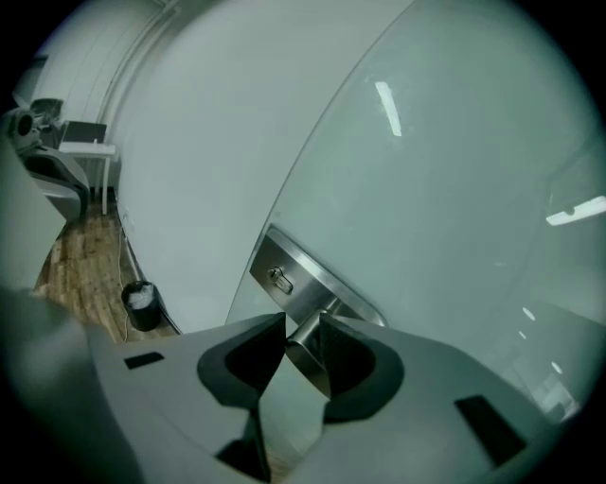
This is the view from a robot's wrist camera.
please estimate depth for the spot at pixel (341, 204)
0.146 m
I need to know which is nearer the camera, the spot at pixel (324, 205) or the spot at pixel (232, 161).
the spot at pixel (324, 205)
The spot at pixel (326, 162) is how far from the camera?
0.149 m
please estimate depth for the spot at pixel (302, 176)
0.164 m
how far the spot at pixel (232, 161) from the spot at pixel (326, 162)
0.146 m
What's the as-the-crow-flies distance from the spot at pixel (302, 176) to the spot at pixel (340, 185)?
0.049 m
